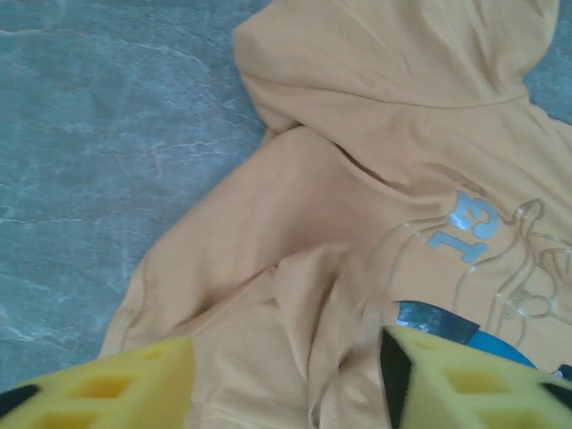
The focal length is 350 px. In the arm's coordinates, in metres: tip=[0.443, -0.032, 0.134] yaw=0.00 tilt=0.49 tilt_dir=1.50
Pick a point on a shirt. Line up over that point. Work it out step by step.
Shirt: at (304, 269)
Where the gripper would land: (281, 285)
Error right in the image ≈ 0.013 m
Error up in the image ≈ 0.009 m
Image right, in the arm's axes = (cos(yaw), sin(yaw)) = (cos(0.00), sin(0.00)) = (1.000, 0.000)
Image up, in the arm's axes = (-sin(yaw), cos(yaw)) = (0.000, 1.000)
Move = error right * image right + error up * image up = 0.013 * (1.000, 0.000) + 0.009 * (0.000, 1.000) = (0.013, 0.009) m
Target = tip + move = (0.443, -0.032) + (0.013, 0.009) = (0.456, -0.023) m
Length of the move = sqrt(0.013^2 + 0.009^2) = 0.016 m
Already lined up (within 0.02 m)? 0.016 < 0.02, so yes
